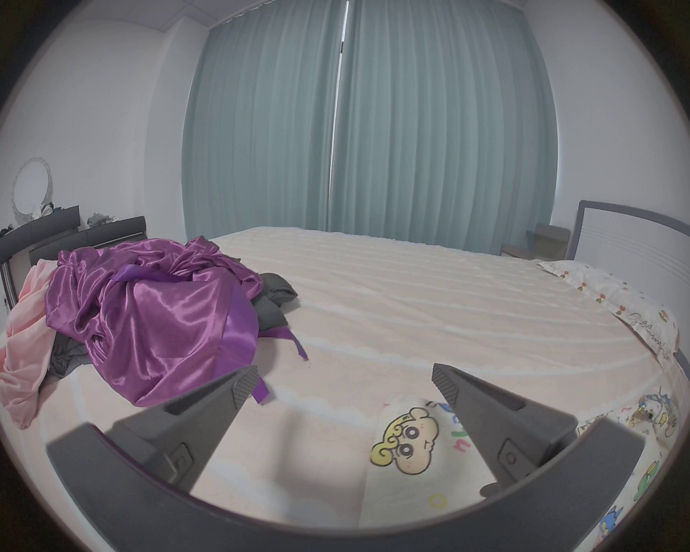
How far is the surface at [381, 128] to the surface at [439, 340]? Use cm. About 129.1 centimeters.
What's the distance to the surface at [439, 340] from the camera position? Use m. I'd say 0.218 meters.
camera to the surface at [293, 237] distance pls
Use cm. Maybe 81.7 centimeters.
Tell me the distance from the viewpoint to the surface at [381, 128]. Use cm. Looks like 98.7 centimeters.
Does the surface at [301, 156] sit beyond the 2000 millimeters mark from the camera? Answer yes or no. no
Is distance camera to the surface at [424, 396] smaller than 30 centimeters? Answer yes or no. yes
